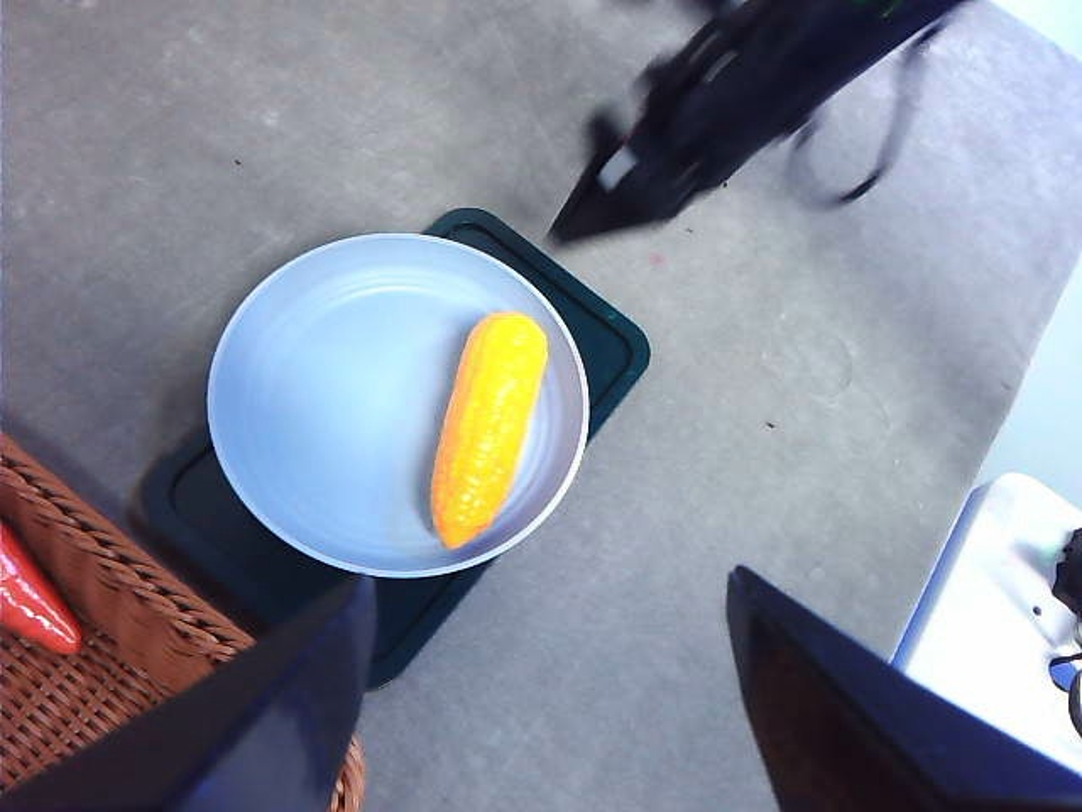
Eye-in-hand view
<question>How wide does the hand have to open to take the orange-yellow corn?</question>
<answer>47 millimetres</answer>
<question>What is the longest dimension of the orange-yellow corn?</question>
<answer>141 millimetres</answer>
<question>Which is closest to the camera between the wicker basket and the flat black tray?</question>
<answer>the wicker basket</answer>
